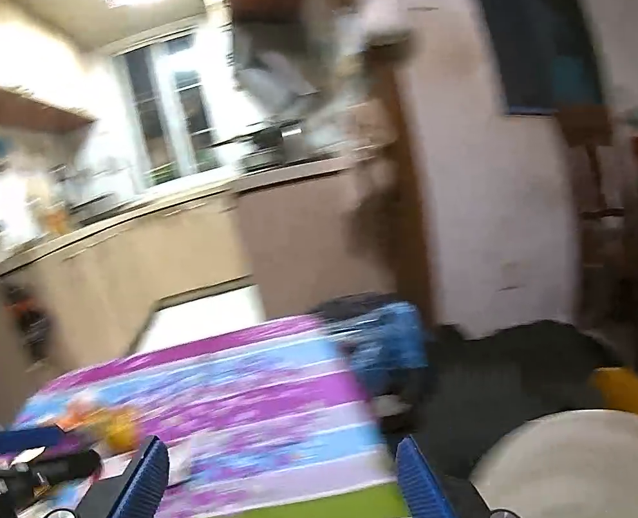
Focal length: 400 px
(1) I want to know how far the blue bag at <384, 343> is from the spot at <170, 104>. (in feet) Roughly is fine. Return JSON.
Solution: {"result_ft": 10}
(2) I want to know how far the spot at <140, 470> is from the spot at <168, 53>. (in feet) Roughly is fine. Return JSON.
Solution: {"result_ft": 12}
